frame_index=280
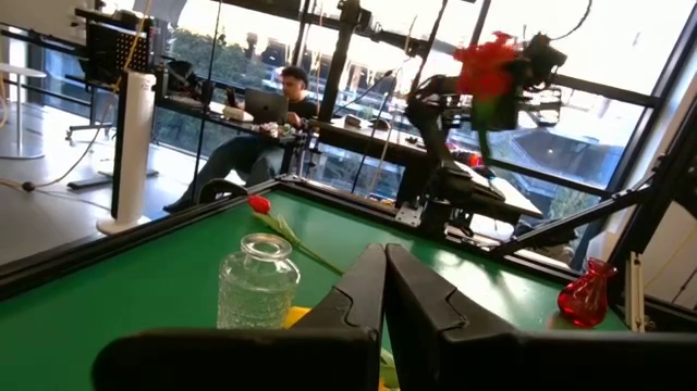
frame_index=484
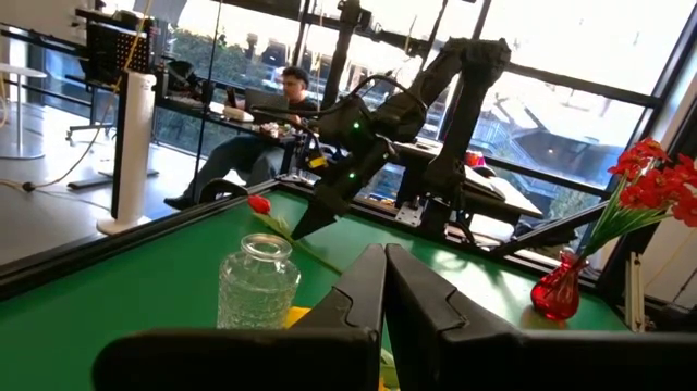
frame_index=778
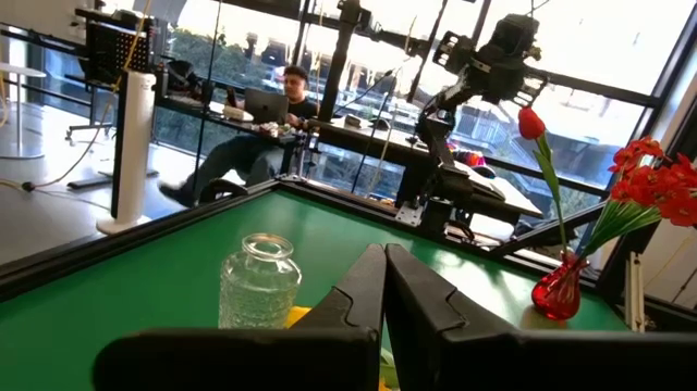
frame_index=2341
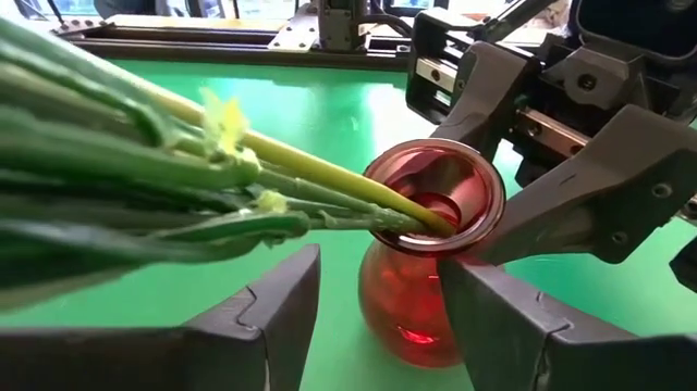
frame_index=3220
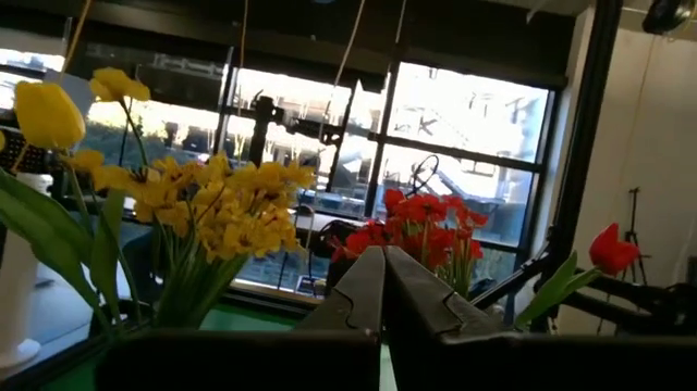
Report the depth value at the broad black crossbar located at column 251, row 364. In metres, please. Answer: 0.03 m
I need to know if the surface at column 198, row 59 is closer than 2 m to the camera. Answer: no
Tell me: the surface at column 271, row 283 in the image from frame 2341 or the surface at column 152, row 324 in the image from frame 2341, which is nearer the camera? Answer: the surface at column 271, row 283 in the image from frame 2341
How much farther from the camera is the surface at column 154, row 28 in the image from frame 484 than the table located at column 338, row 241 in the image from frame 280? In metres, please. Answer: 1.46 m
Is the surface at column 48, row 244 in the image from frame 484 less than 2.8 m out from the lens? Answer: yes
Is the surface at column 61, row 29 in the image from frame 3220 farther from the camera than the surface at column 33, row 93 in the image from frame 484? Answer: no
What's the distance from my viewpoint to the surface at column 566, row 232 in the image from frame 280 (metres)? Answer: 0.73 m
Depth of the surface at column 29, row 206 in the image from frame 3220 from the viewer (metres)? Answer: 0.23 m
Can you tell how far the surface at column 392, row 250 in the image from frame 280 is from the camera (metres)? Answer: 0.10 m
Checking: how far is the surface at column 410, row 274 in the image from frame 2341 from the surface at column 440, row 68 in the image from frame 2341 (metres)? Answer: 0.10 m
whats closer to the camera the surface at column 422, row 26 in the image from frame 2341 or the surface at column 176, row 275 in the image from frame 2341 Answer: the surface at column 422, row 26 in the image from frame 2341
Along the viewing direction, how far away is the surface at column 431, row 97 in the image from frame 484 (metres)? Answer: 0.58 m
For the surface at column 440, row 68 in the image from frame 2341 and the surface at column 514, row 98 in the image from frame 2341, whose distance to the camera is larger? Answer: the surface at column 440, row 68 in the image from frame 2341
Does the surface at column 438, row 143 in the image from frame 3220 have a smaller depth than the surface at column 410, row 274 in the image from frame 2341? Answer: no
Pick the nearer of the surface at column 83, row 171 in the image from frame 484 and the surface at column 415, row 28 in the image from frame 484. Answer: the surface at column 415, row 28 in the image from frame 484
